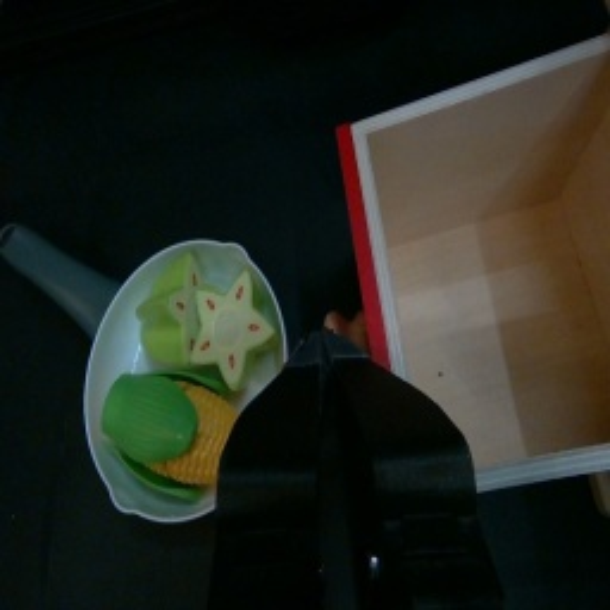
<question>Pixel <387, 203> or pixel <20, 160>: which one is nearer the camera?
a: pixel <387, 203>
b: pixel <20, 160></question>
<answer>a: pixel <387, 203></answer>
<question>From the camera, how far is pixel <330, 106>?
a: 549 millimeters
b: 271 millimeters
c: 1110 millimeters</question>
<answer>b: 271 millimeters</answer>
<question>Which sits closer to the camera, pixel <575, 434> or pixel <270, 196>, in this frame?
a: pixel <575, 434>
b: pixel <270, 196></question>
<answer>a: pixel <575, 434></answer>
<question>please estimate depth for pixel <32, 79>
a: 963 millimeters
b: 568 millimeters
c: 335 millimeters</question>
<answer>c: 335 millimeters</answer>
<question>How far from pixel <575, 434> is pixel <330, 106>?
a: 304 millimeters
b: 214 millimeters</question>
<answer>b: 214 millimeters</answer>
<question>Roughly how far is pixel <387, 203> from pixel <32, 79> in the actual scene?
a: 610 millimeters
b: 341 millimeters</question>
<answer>b: 341 millimeters</answer>
